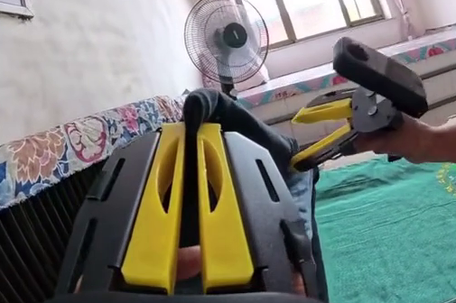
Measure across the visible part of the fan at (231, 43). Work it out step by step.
Physical size ≈ 50.7 cm
Edges: (196, 4), (256, 71)
Size in pixels = sqrt((256 - 196)^2 + (71 - 4)^2) = 90 px
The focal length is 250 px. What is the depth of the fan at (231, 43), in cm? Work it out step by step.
Distance = focal length * physical size / size in pixels = 250 * 50.7 / 90 = 140.8 cm
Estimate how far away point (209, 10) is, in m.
1.293
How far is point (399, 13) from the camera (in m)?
2.540
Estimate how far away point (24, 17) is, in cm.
71.5
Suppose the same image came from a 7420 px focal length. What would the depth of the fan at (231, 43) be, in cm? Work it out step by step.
Distance = focal length * physical size / size in pixels = 7420 * 50.7 / 90 = 4179.9 cm
